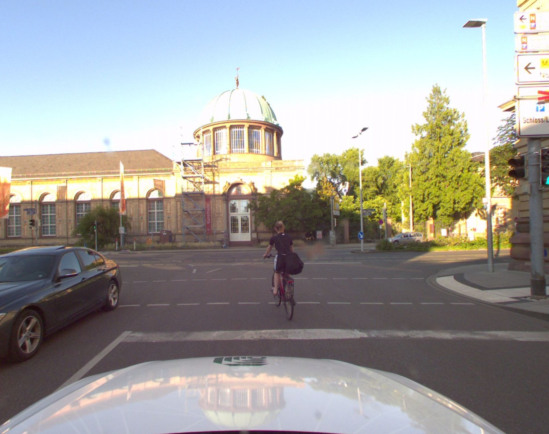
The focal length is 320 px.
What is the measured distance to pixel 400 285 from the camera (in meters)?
10.4

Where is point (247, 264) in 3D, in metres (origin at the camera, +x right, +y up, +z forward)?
(-1.55, -2.46, 16.71)

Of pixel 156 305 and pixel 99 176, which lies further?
pixel 99 176

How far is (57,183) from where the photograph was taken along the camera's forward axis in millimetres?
40136

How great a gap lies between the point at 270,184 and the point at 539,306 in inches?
1392

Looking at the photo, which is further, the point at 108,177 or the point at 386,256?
the point at 108,177

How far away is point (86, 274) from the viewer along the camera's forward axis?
5.64 meters

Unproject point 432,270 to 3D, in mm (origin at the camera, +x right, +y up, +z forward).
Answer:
(6430, -2234, 14408)

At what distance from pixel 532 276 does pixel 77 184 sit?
149ft

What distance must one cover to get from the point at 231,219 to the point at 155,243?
10.0 meters

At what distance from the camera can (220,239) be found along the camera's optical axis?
4029cm

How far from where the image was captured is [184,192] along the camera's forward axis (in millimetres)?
38040

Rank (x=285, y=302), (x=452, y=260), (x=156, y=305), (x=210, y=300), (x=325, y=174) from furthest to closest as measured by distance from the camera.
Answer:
1. (x=325, y=174)
2. (x=452, y=260)
3. (x=210, y=300)
4. (x=156, y=305)
5. (x=285, y=302)

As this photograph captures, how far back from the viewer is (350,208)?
1724 inches

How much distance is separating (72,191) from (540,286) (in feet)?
151

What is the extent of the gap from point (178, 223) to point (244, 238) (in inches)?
337

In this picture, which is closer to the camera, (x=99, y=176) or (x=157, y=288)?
(x=157, y=288)

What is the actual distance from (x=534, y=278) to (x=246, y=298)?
8498mm

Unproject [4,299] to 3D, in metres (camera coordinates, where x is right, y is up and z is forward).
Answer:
(-3.53, -1.06, 3.77)

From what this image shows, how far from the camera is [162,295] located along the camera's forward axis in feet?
26.5

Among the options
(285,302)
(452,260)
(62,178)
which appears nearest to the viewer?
(285,302)

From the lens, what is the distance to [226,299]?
24.5ft

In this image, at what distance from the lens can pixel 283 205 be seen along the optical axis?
3591 cm
